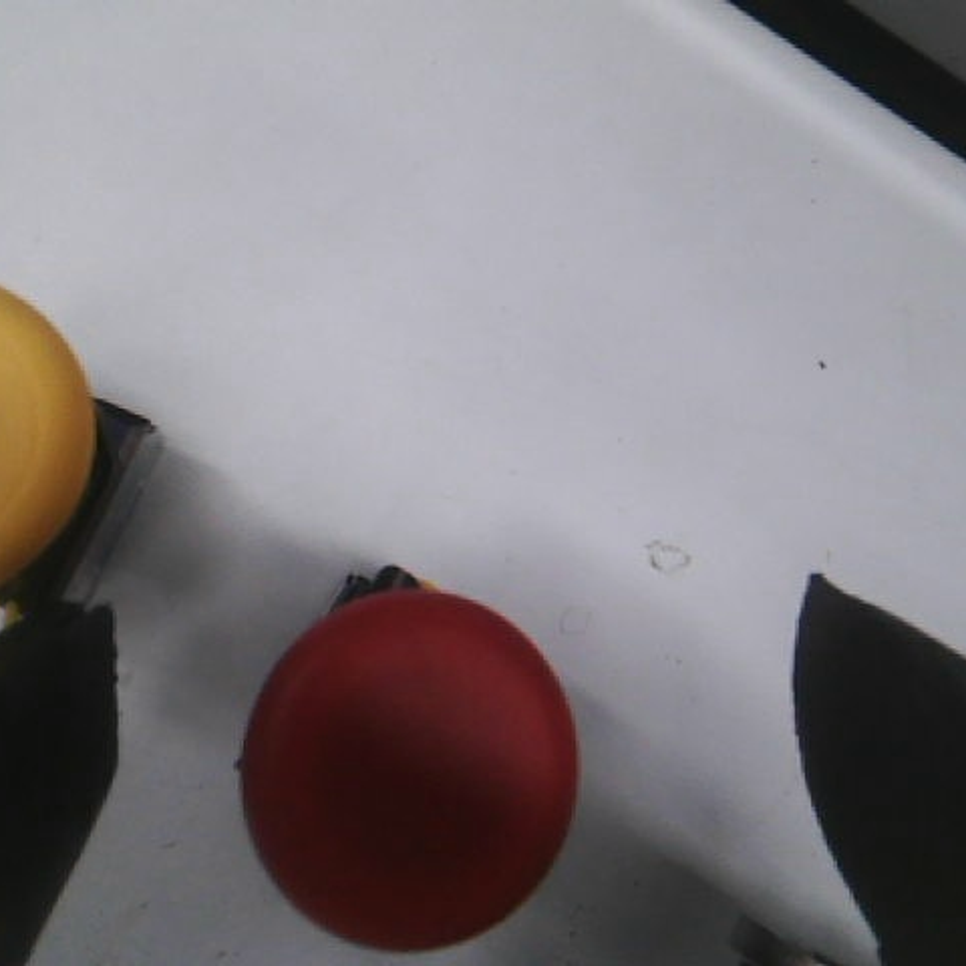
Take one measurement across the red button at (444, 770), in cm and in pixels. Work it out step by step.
Real size ~ 3.8 cm
Opposite edges: (242, 770), (576, 770)
Size in the image = 576 - 242 = 334 px
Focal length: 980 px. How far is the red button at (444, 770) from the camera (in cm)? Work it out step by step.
Distance = focal length * real size / size in the image = 980 * 3.8 / 334 = 11.1 cm
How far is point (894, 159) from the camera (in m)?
0.23
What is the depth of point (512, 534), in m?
0.19
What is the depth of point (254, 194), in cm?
19.6
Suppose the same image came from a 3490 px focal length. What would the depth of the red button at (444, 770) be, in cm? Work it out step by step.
Distance = focal length * real size / size in the image = 3490 * 3.8 / 334 = 39.7 cm
